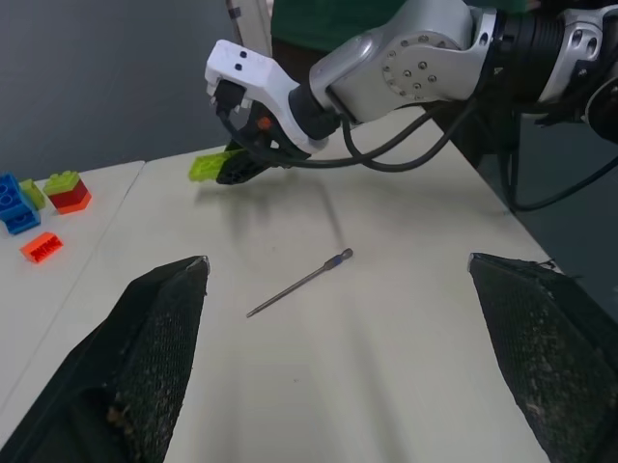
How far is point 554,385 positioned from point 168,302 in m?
0.074

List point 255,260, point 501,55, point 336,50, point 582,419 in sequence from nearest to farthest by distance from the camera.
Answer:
point 582,419 → point 501,55 → point 336,50 → point 255,260

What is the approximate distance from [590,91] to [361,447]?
9.93 inches

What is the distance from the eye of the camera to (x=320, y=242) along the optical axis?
1.075 ft

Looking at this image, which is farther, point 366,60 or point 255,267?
point 255,267

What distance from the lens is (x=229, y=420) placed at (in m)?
0.220

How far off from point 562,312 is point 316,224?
286 mm

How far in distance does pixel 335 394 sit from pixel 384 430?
0.110 ft

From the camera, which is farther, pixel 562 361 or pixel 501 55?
pixel 501 55

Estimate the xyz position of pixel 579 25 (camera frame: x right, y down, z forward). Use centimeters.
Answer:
(16.0, -12.4, 22.3)

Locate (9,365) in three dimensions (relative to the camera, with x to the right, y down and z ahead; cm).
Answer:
(-23.1, 10.1, 28.9)

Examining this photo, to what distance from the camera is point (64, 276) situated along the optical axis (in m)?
0.370

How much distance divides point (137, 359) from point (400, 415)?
18.0 centimetres

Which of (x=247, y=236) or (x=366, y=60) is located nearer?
(x=366, y=60)

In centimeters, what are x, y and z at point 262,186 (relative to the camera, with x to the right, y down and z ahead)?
(-5.2, -5.2, 41.9)

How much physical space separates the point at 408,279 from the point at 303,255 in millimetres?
89

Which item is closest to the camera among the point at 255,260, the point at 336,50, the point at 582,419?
the point at 582,419

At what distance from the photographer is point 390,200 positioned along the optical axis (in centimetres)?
35.7

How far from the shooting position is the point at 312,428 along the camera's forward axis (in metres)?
0.208

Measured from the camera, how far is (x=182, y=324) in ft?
0.266

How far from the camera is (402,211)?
1.115 feet

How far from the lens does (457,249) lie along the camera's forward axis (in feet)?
0.965

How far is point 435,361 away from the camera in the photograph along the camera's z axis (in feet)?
0.734
